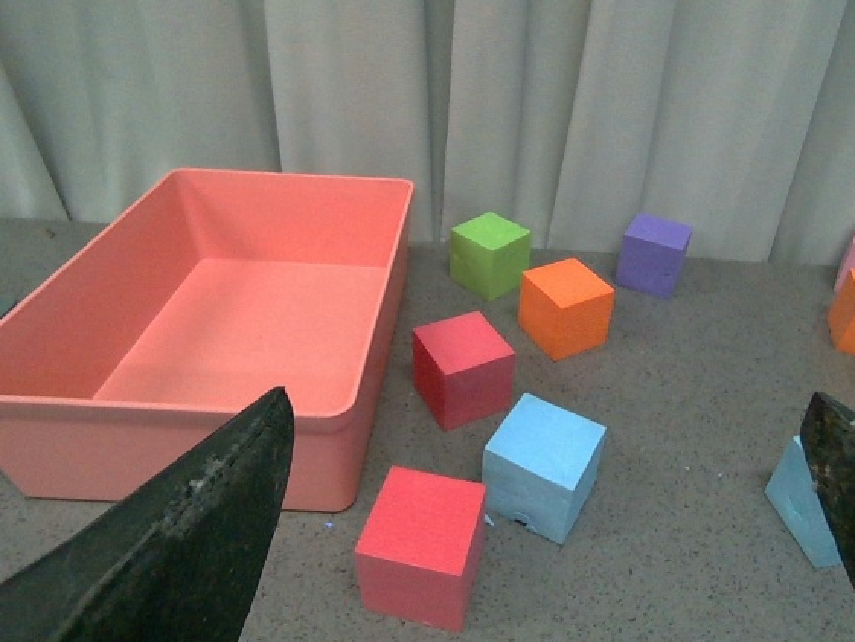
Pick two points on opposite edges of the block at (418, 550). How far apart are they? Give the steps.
Actual size ≈ 8.2 cm
Edge pixels: (401, 618), (437, 475)
Size in pixels = √((437 - 401)² + (618 - 475)²) = 147 px
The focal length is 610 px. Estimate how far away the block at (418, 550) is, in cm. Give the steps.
Depth = focal length × actual size / size in pixels = 610 × 8.2 / 147 = 34.0 cm
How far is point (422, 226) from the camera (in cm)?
72.4
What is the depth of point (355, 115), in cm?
64.9
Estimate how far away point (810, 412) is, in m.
0.099
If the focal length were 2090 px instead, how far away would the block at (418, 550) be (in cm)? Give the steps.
Depth = focal length × actual size / size in pixels = 2090 × 8.2 / 147 = 116.6 cm
